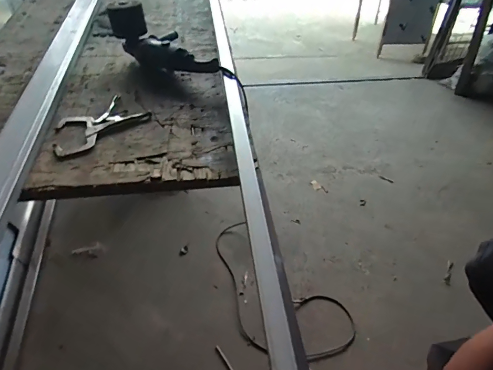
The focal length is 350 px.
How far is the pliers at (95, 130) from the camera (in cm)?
101.5
